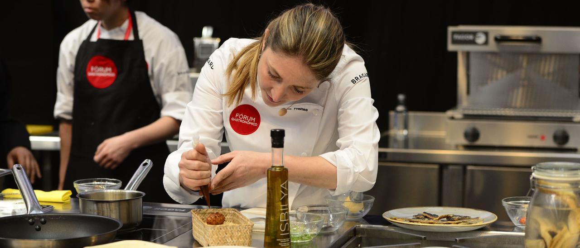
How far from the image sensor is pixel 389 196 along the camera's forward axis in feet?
10.8

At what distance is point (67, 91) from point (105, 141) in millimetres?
423

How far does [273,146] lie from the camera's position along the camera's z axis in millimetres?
1325

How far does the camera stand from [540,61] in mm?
3480

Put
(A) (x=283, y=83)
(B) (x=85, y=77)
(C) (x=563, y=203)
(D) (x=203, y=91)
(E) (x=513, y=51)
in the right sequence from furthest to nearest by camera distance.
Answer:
(E) (x=513, y=51)
(B) (x=85, y=77)
(D) (x=203, y=91)
(A) (x=283, y=83)
(C) (x=563, y=203)

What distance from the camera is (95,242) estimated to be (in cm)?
134

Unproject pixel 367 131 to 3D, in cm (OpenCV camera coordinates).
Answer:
(21, 2, 178)

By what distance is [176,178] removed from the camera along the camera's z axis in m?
1.71

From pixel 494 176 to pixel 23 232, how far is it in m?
2.33

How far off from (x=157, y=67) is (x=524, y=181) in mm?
1763

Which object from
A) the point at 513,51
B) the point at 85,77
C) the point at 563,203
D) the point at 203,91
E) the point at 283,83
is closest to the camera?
the point at 563,203

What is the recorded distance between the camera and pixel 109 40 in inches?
112

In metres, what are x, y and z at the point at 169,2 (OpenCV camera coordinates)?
(-0.72, -0.73, 4.01)

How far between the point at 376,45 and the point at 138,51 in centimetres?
160

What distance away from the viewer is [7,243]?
4.26 feet

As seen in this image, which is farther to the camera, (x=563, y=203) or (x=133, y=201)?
(x=133, y=201)

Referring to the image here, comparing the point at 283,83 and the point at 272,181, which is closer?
the point at 272,181

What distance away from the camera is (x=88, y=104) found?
286 cm

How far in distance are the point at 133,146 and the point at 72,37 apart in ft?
2.02

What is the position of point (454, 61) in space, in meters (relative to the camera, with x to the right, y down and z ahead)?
(0.94, -0.36, 3.82)

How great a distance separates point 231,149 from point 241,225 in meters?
0.65

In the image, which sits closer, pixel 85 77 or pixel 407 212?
pixel 407 212

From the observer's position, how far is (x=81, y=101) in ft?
9.44
